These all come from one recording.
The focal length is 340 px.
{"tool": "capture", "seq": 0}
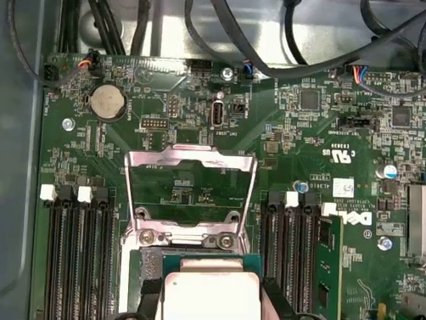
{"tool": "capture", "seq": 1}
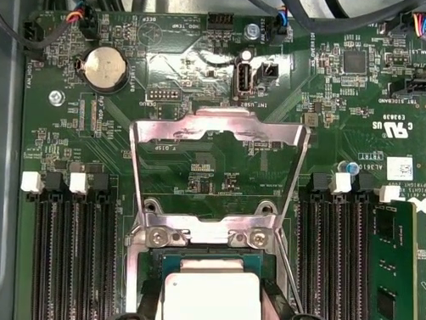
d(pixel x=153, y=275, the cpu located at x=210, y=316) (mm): 32
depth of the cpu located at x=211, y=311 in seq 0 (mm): 144
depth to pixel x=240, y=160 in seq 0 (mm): 156
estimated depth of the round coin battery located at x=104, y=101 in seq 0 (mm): 194
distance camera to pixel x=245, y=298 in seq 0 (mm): 144
